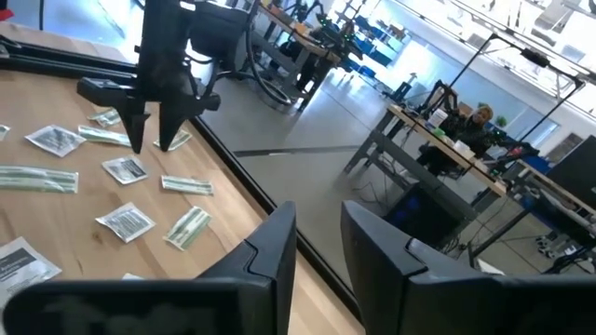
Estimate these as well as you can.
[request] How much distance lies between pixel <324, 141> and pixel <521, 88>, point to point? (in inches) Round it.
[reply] Around 106 inches
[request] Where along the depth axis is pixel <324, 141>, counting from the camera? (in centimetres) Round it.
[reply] Around 366 centimetres
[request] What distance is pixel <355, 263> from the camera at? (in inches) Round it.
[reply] Around 4 inches
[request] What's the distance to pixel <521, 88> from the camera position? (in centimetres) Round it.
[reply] Around 391 centimetres
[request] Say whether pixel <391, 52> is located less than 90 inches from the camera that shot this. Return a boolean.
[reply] False
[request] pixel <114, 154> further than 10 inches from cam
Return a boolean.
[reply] True
